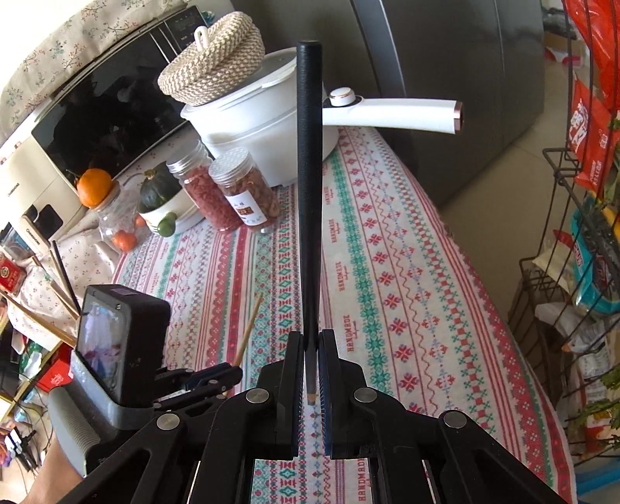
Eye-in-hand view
By my estimate, the white pot at pixel (267, 131) is 365 millimetres from the camera.
Comparing how far the woven basket at pixel (211, 76) and the black chopstick at pixel (309, 154) are from the camera, the nearer is the black chopstick.
The spot at pixel (378, 89) lies at a distance from the black chopstick at pixel (309, 154) of about 509 millimetres.
The z-distance from the camera to the spot at pixel (156, 245) is 493 millimetres.
